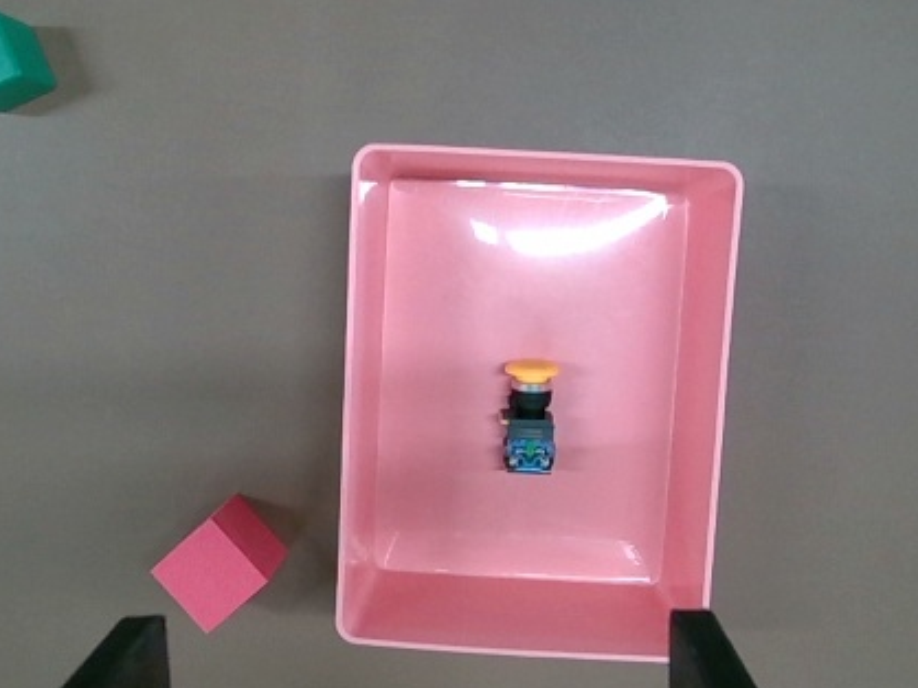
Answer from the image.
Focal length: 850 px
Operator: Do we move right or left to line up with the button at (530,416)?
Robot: Going by the photo, right.
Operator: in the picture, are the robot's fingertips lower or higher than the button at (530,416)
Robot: In the picture, the robot's fingertips appear lower than the button at (530,416).
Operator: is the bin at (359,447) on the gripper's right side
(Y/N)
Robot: N
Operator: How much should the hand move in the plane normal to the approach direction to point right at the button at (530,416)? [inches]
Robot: It's 2.1in to the right and 2.4in down in the gripper's frame.
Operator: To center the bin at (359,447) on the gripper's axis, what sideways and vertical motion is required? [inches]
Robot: The in-plane displacement from the gripper axis to the bin at (359,447) amounts to 2.5in to the left and 3.0in down.
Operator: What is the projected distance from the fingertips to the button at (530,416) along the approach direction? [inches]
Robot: Roughly 17.2in ahead of the tips.
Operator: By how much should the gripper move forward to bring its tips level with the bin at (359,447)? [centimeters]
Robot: Roughly 40.7cm ahead of the tips.
